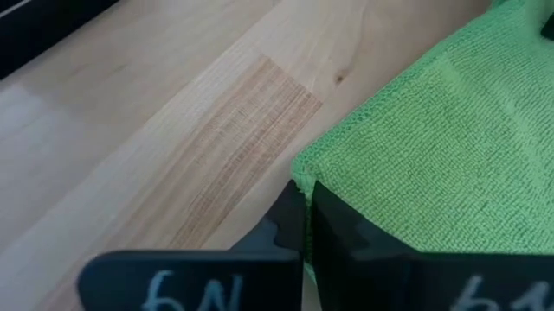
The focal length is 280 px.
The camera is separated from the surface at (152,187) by 9 cm.
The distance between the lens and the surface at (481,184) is 11 cm.
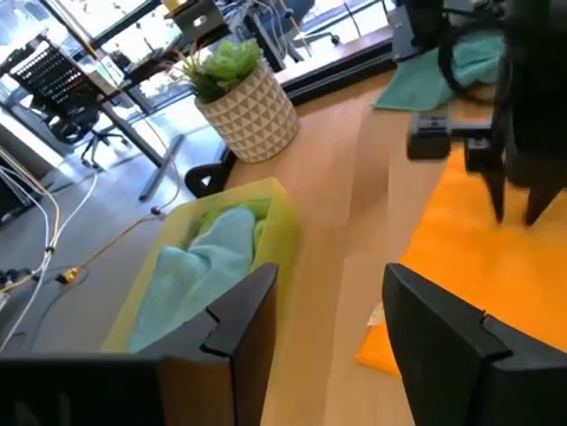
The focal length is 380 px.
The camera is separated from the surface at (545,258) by 30 cm.
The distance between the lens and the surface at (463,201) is 38 cm.
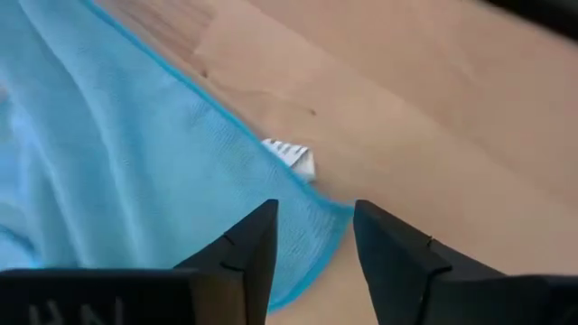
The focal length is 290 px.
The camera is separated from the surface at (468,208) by 12 cm.
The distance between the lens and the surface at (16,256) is 21 cm.
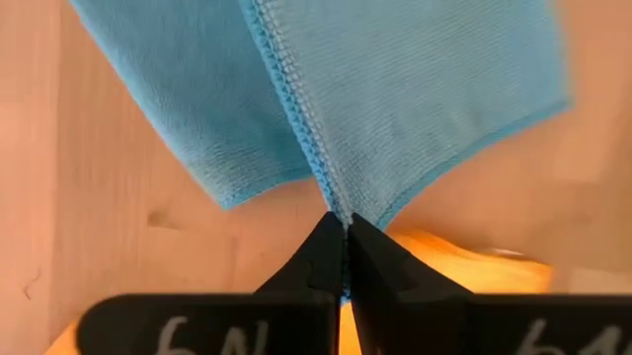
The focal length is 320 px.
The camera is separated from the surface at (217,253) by 17 cm.
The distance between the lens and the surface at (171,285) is 17 cm.
